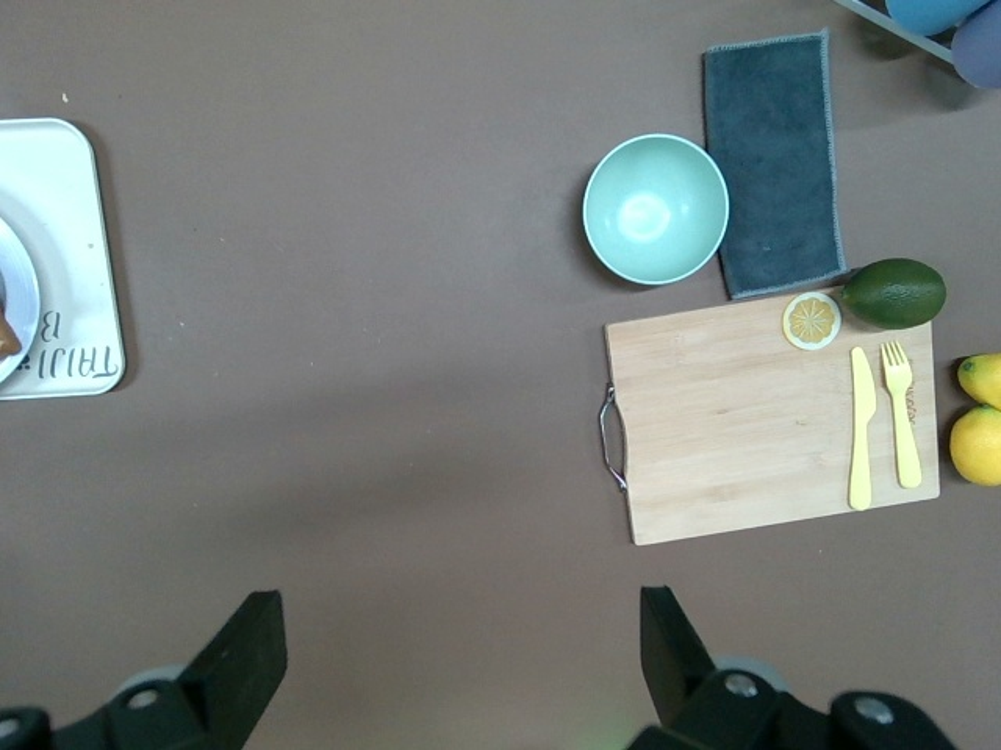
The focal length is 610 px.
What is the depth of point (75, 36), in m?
0.565
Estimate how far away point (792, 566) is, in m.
0.649
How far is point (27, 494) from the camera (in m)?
0.625
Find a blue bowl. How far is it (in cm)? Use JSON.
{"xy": [654, 196], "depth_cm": 58.6}
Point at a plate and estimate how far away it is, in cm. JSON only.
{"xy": [19, 282], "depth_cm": 59.2}
